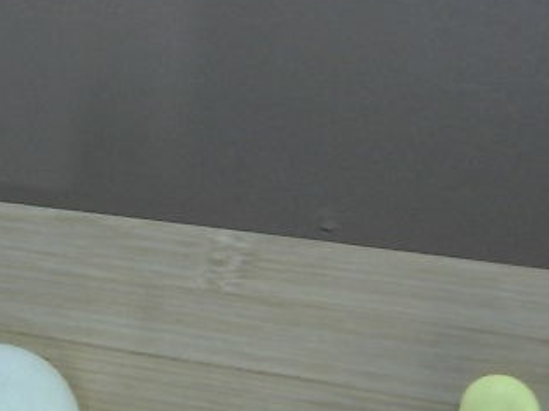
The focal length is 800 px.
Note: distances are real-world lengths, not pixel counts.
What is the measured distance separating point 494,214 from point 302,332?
71mm

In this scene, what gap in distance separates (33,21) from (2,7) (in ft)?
0.045

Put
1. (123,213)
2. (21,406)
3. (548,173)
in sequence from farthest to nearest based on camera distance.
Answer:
(123,213) > (548,173) > (21,406)

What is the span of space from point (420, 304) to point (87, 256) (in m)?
0.107

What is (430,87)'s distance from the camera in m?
0.261

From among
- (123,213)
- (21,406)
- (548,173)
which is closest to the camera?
(21,406)

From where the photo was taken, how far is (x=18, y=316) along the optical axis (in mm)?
262

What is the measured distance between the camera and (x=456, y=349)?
0.787 ft

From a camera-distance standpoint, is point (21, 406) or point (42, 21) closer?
point (21, 406)

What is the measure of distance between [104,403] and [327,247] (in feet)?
0.284

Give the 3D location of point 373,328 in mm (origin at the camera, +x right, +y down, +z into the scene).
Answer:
(30, 37, 244)

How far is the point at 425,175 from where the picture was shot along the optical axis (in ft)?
0.854

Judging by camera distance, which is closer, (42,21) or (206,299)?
(206,299)

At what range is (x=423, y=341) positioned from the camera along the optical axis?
0.793 ft

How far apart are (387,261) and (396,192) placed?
2.8cm

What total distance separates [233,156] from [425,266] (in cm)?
7.4

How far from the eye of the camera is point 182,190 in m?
0.273

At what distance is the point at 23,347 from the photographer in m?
0.261

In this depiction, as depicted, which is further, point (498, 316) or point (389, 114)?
point (389, 114)

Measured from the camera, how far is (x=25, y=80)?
284mm

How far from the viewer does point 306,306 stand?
248 mm

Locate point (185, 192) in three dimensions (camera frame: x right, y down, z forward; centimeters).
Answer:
(-3.1, -0.4, 27.3)

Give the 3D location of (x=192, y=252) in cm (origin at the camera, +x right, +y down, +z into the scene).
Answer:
(-2.6, 1.5, 25.4)
